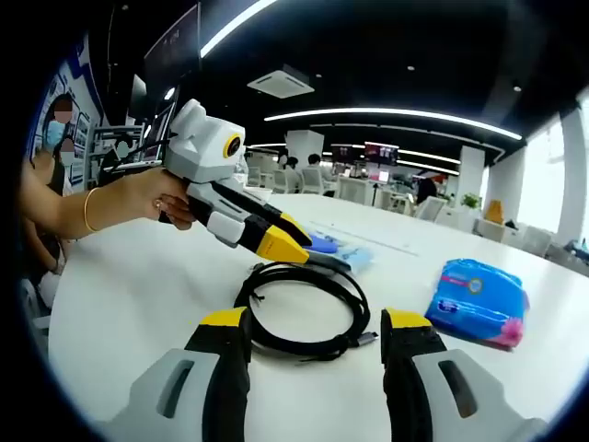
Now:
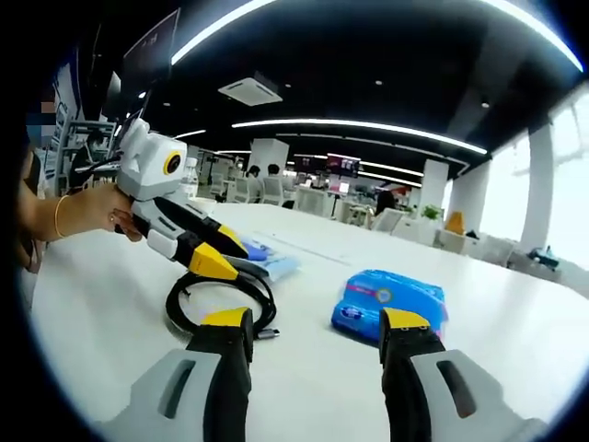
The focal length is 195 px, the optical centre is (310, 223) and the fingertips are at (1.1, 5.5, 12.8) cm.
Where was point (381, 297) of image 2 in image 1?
[473, 288]
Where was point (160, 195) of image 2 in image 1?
[216, 180]
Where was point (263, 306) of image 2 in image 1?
[353, 307]
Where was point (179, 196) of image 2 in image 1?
[234, 183]
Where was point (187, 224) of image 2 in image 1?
[250, 208]
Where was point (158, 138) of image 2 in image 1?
[217, 120]
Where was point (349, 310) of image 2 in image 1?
[445, 303]
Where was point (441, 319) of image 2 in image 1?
[523, 307]
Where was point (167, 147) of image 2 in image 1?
[227, 129]
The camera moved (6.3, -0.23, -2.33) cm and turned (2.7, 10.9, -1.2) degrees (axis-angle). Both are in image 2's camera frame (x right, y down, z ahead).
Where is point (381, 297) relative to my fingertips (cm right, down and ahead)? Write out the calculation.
Same point in image 1: (473, 288)
Lens distortion: too large to triangulate
Estimated depth ≈ 19.2 cm
Right of the camera ≈ 7.8 cm
Down from the camera ≈ 8.1 cm
From the fingertips = (right, down, depth) - fingertips = (7.8, 8.1, 19.2) - (1.1, 5.5, 12.8) = (6.7, 2.6, 6.4) cm
Between the fingers? no
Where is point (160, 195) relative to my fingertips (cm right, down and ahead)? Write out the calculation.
Same point in image 1: (216, 180)
Lens distortion: too large to triangulate
Estimated depth ≈ 16.9 cm
Right of the camera ≈ -16.8 cm
Down from the camera ≈ -3.2 cm
From the fingertips = (right, down, depth) - fingertips = (-16.8, -3.2, 16.9) - (1.1, 5.5, 12.8) = (-17.9, -8.7, 4.1) cm
Between the fingers? no
